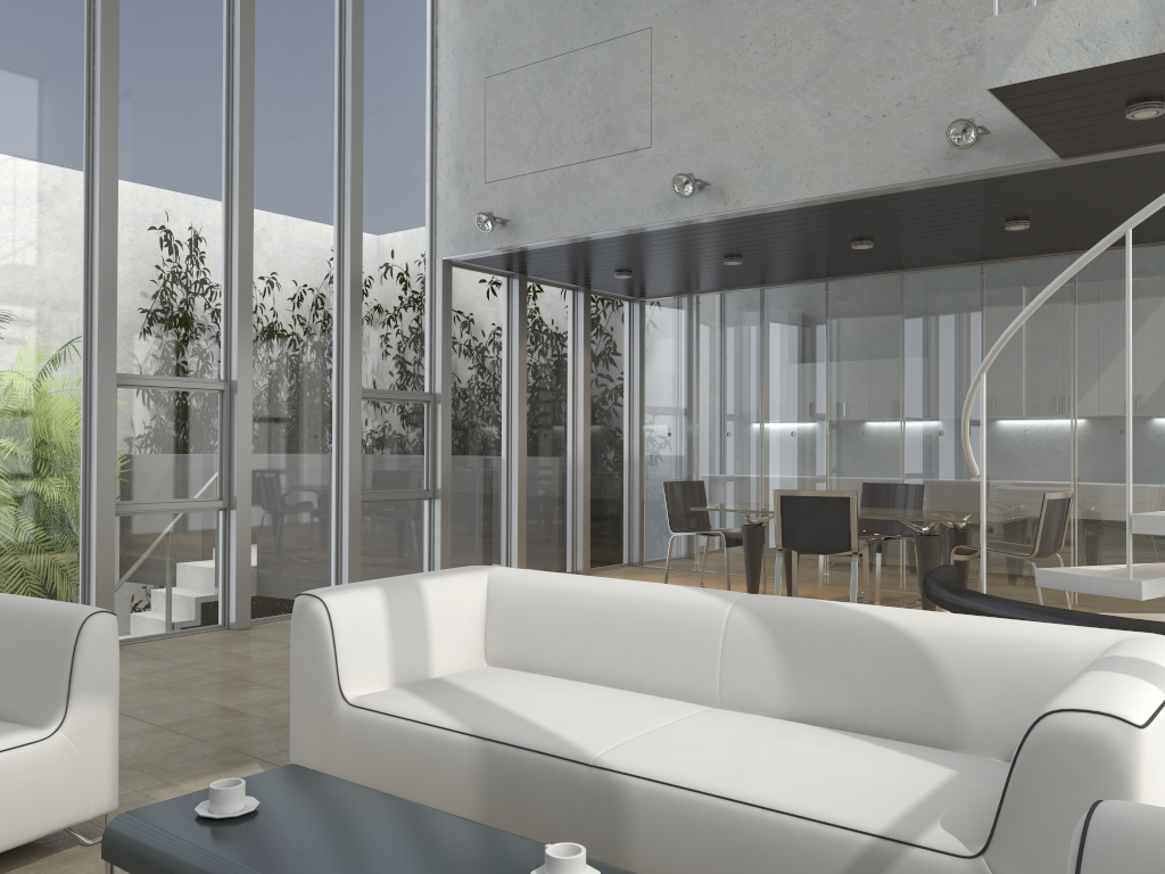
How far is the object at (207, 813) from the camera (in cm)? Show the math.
Edge pixels: (194, 810), (259, 803)
Actual size ≈ 14.4 cm
Apparent size = √((259 − 194)² + (810 − 803)²) = 65 px
Focal length ≈ 1010 px
Distance from the camera = focal length × actual size / apparent size = 1010 × 14.4 / 65 = 223.8 cm
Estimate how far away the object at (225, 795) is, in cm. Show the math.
Edge pixels: (209, 796), (245, 796)
Actual size ≈ 8.1 cm
Apparent size = 245 − 209 = 36 px
Distance from the camera = focal length × actual size / apparent size = 1010 × 8.1 / 36 = 227.2 cm
